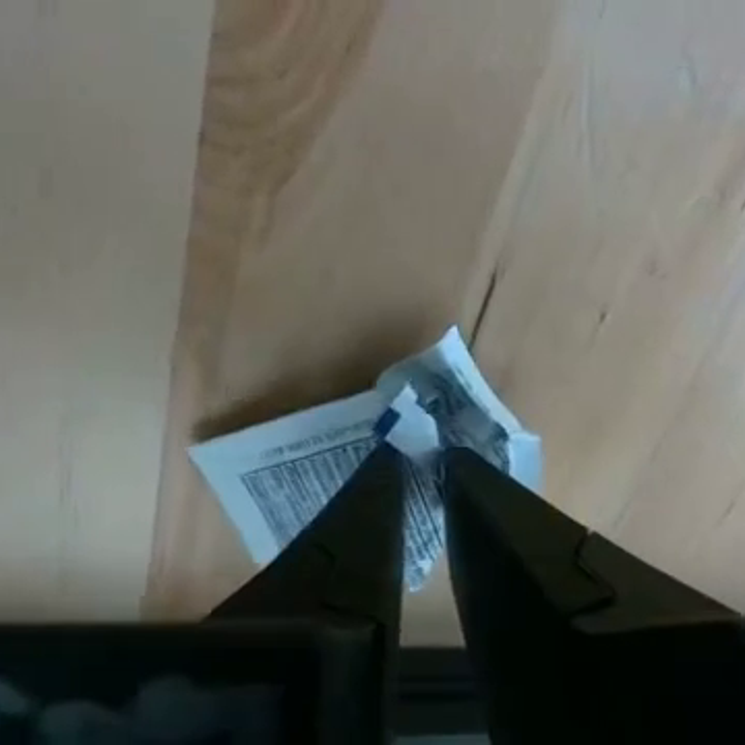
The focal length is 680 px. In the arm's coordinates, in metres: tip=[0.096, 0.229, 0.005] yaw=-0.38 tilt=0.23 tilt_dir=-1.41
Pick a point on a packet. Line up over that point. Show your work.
Packet: pixel (274, 474)
Where the gripper would land: (424, 429)
Offset right in the image ≈ -0.027 m
Offset up in the image ≈ -0.004 m
Image right, in the arm's axes = (cos(yaw), sin(yaw)) = (cos(-0.38), sin(-0.38)) = (0.929, -0.371)
Image up, in the arm's axes = (-sin(yaw), cos(yaw)) = (0.371, 0.929)
Move = offset right × image right + offset up × image up = -0.027 × (0.929, -0.371) + (-0.004) × (0.371, 0.929) = (-0.027, 0.006) m
Goal = tip + move = (0.096, 0.229) + (-0.027, 0.006) = (0.069, 0.235) m
Length of the move = √((-0.027)² + 0.006²) = 0.028 m
Lined up before moving (within 0.02 m)? 0.028 ≥ 0.02, so no
